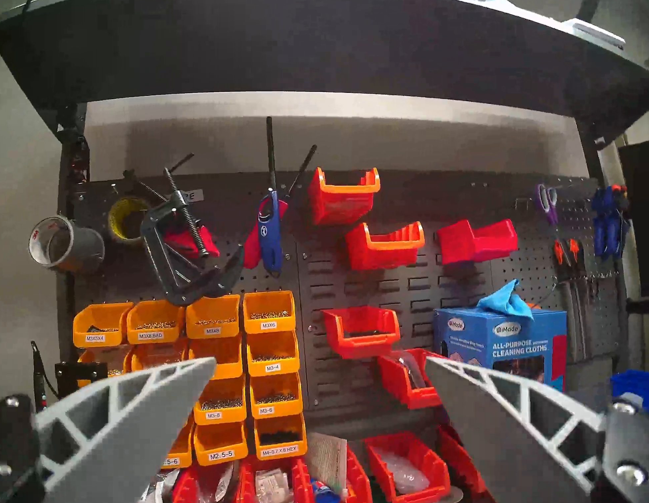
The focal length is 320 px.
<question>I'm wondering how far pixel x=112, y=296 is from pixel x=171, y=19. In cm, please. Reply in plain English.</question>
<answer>Measured in 3D, the distance from pixel x=171, y=19 to pixel x=112, y=296 is 51 cm.</answer>
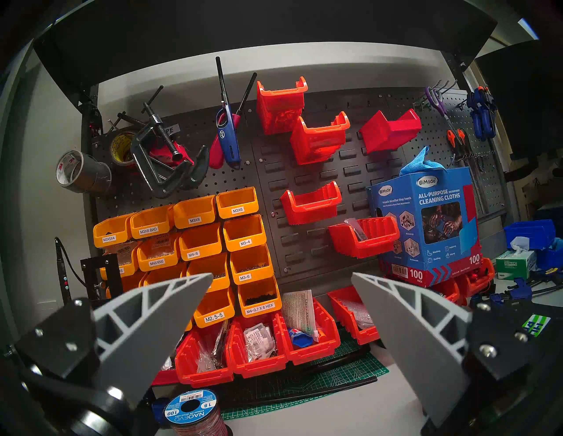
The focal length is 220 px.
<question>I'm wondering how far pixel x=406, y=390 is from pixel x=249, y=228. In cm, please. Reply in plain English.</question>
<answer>Measured in 3D, the distance from pixel x=249, y=228 to pixel x=406, y=390 is 47 cm.</answer>
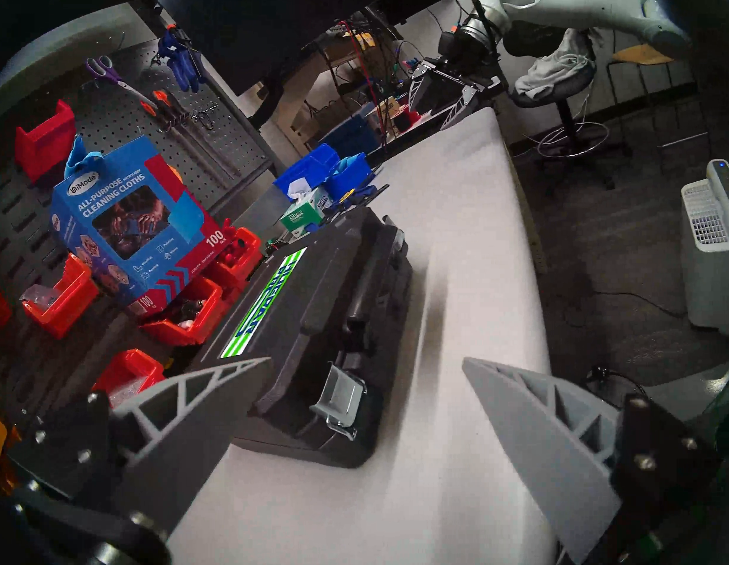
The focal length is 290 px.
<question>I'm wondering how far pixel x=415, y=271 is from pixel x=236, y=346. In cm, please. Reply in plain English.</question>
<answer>Measured in 3D, the distance from pixel x=236, y=346 to pixel x=415, y=271 is 23 cm.</answer>
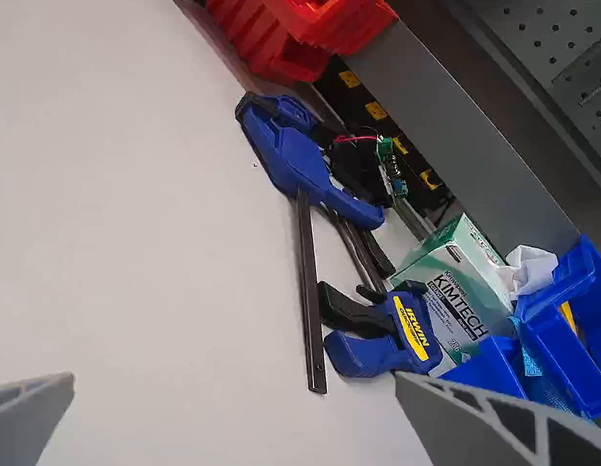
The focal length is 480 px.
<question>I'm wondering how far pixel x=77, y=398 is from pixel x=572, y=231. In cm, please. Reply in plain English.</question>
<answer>Measured in 3D, the distance from pixel x=572, y=231 to pixel x=77, y=398 is 51 cm.</answer>
